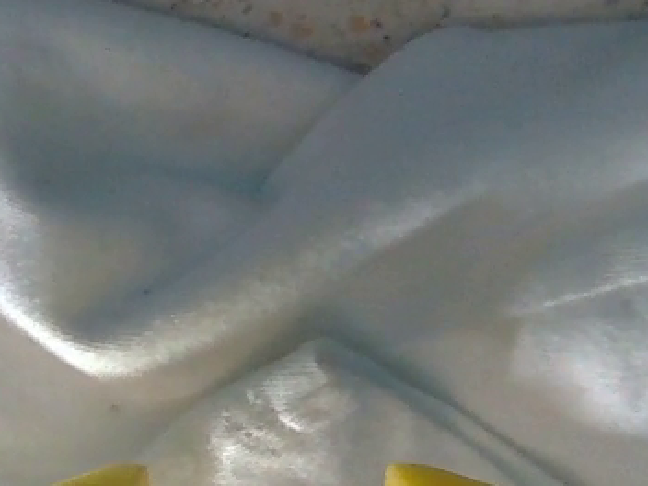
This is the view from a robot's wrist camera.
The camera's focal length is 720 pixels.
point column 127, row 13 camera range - 4 inches.
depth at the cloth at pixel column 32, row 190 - 5 inches.
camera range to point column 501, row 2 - 4 inches.
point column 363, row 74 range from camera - 5 inches.
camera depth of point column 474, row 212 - 4 inches.
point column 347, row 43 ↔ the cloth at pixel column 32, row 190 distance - 2 inches.
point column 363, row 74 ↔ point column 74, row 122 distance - 2 inches.
